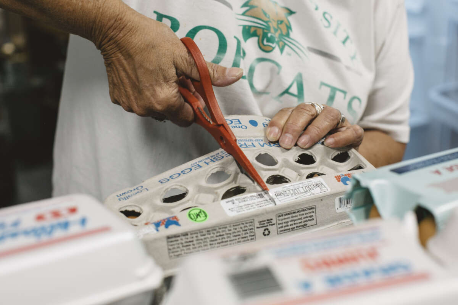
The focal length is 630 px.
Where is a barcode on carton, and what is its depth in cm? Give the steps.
Position in the image: (254, 283)
Endpoints: (231, 283), (278, 282)
Apparent size = √((278 − 231)² + (283 − 282)²) = 47 px
Real size ≈ 3.5 cm
Distance = focal length × real size ÷ apparent size = 630 × 3.5 ÷ 47 = 46.9 cm
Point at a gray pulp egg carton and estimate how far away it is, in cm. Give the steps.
Position in the image: (236, 198)
Endpoints: (121, 216), (371, 167)
Apparent size = √((371 − 121)² + (216 − 167)²) = 255 px
Real size ≈ 28.2 cm
Distance = focal length × real size ÷ apparent size = 630 × 28.2 ÷ 255 = 69.7 cm
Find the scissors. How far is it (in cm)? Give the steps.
Position in the image: (215, 114)
Endpoints: (181, 38), (267, 190)
Apparent size = √((267 − 181)² + (190 − 38)²) = 175 px
Real size ≈ 21.0 cm
Distance = focal length × real size ÷ apparent size = 630 × 21.0 ÷ 175 = 75.6 cm
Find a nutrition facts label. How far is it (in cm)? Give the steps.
Position in the image: (210, 238)
Endpoints: (167, 248), (253, 229)
Apparent size = √((253 − 167)² + (248 − 229)²) = 88 px
Real size ≈ 8.9 cm
Distance = focal length × real size ÷ apparent size = 630 × 8.9 ÷ 88 = 63.7 cm
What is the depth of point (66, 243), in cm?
50.4
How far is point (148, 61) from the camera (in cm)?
76.8
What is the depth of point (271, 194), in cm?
67.5
